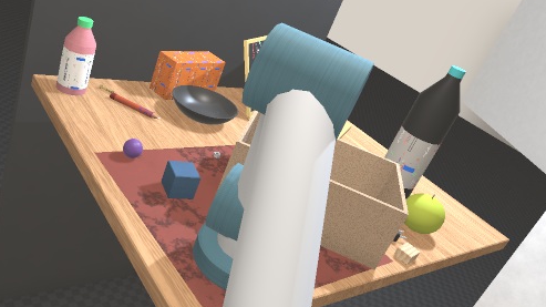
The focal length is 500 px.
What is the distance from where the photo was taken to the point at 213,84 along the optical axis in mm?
1257

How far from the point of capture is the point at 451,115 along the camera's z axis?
3.458 ft

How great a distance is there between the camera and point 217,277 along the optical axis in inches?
26.84

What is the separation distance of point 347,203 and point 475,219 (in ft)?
1.726

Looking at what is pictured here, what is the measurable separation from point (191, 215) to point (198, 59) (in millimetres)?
508

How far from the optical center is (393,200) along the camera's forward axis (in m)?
0.916

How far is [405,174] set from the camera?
111.2 cm

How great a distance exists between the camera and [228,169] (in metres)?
0.847

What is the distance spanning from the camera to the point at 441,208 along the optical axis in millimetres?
1026

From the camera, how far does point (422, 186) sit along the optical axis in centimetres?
128.1

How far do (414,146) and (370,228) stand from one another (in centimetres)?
30.6

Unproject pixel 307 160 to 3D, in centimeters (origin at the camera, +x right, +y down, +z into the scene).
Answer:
(3.2, 0.6, 48.2)

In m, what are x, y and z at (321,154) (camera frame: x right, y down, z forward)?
(0.047, 0.001, 0.494)

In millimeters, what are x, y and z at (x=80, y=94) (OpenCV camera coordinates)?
(-409, -124, 1012)

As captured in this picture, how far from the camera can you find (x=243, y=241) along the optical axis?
461 mm

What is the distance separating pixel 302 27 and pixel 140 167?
0.809 metres

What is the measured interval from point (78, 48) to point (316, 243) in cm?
71.2
